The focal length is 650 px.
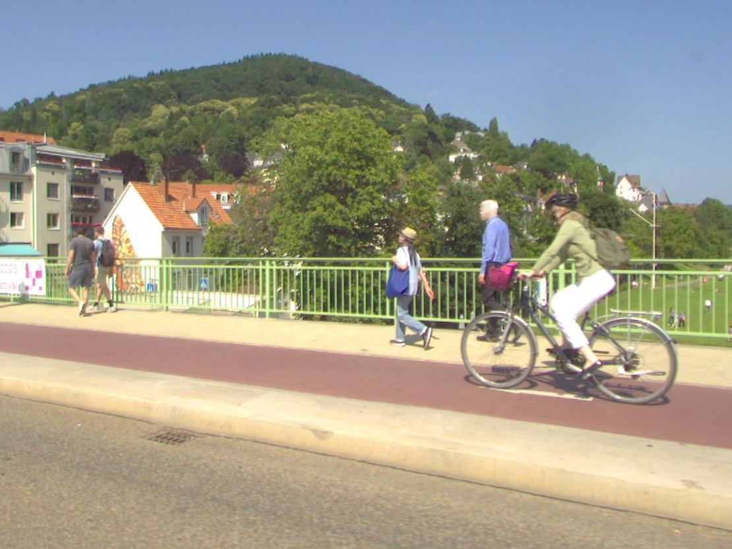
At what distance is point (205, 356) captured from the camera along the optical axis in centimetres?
772

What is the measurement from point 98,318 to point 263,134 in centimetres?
2917

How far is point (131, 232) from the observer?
5470 centimetres

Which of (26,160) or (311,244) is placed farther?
(26,160)

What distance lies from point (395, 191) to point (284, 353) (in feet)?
103

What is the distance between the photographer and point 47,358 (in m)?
7.54

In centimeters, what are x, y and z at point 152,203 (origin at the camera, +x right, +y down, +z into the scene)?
(-1868, -599, 5451)

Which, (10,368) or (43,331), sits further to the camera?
(43,331)

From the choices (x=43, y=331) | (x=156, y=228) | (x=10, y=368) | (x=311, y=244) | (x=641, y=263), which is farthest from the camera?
(x=156, y=228)

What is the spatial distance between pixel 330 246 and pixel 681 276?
2475 centimetres

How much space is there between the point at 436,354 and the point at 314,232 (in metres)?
25.7

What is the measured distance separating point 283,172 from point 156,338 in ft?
99.6

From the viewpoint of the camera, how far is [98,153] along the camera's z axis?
65628 mm

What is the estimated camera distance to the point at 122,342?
8.72m

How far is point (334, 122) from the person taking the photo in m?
36.1

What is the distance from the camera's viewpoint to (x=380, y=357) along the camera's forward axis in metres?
7.84

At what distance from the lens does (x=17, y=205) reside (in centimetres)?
5568

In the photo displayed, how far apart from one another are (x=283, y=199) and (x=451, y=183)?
20.1 metres

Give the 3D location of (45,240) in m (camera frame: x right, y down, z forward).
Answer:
(-30.00, -2.99, 57.22)

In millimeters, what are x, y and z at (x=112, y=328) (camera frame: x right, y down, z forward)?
(-4103, 855, 10103)

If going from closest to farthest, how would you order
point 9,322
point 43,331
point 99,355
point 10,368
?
point 10,368
point 99,355
point 43,331
point 9,322

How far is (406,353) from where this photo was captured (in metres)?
8.21

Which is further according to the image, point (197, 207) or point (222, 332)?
point (197, 207)
